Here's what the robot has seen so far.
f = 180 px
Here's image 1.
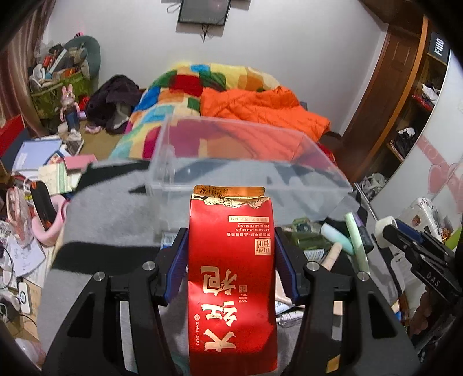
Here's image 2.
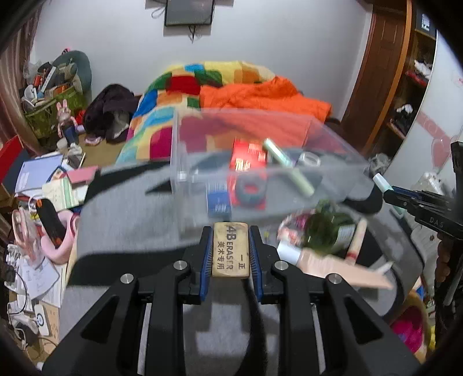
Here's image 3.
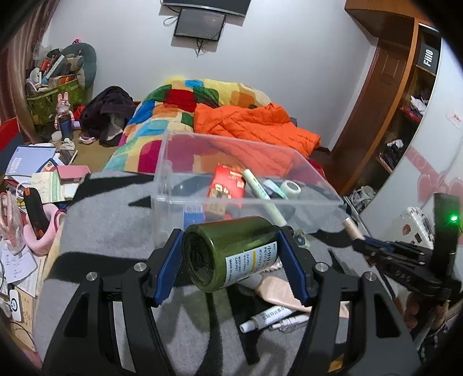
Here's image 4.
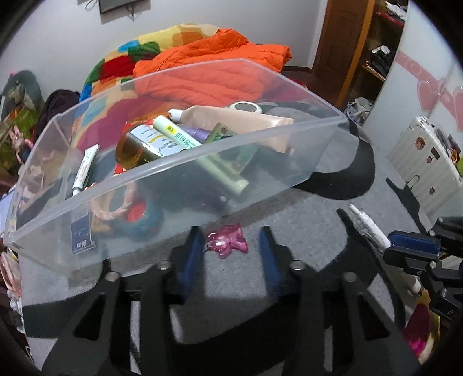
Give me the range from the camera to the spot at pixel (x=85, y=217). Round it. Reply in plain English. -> Close to 0.06 m.
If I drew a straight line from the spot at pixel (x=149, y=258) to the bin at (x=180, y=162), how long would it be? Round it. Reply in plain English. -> Around 0.08 m, point to point.
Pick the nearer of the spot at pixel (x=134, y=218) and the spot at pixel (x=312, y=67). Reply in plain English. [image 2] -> Closer: the spot at pixel (x=134, y=218)
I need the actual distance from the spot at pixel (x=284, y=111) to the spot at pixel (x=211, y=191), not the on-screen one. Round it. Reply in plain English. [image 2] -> About 0.50 m apart.
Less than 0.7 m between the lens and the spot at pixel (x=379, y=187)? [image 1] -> no
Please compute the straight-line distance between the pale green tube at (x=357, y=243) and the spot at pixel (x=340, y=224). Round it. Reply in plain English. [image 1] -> About 0.06 m, straight-line.
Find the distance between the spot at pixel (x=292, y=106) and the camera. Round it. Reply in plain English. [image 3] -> I'd estimate 1.81 m.
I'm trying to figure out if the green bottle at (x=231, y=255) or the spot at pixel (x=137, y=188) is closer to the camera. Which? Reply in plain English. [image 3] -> It's the green bottle at (x=231, y=255).
